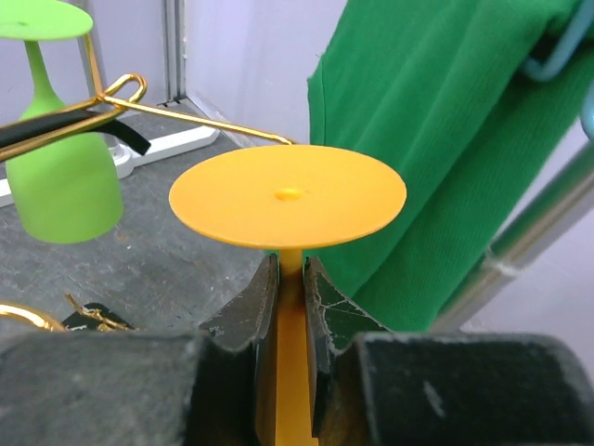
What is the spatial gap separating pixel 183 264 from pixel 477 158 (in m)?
0.403

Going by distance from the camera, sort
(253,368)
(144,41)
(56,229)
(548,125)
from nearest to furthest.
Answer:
(253,368), (548,125), (56,229), (144,41)

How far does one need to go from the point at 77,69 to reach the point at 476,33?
711mm

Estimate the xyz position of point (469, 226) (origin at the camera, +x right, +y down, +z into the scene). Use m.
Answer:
(0.072, 0.001, 0.150)

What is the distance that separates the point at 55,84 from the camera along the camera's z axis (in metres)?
0.615

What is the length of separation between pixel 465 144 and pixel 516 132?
15 millimetres

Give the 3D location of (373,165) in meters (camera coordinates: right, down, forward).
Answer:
(0.027, -0.021, 0.128)

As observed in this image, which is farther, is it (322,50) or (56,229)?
(322,50)

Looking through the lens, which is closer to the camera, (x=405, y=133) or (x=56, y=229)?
(x=405, y=133)

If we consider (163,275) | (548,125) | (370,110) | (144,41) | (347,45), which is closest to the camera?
(548,125)

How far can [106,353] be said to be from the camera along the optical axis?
33 mm

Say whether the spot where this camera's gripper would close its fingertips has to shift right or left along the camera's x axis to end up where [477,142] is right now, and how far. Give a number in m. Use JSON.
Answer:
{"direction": "right", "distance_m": 0.065}

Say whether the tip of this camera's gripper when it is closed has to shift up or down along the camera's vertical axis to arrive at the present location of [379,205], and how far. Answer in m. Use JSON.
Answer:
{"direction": "up", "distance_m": 0.022}

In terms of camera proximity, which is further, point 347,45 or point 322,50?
point 322,50

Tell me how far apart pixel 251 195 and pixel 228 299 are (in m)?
0.348

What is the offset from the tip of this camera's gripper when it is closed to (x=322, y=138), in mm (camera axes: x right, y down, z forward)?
(19, -74, 92)

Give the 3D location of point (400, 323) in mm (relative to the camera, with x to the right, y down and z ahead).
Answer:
(61, 59, 213)

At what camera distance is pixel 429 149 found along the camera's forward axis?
0.435 feet

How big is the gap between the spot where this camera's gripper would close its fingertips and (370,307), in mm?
88

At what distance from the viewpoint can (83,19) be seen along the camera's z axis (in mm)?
233

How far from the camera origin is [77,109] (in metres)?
0.187

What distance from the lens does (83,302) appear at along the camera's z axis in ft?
1.322

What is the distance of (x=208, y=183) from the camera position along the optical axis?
0.121m

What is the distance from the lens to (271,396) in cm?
9.4

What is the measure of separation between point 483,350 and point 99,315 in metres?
0.417

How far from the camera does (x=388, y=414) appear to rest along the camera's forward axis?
3.3cm

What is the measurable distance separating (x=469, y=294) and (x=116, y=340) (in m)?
0.222
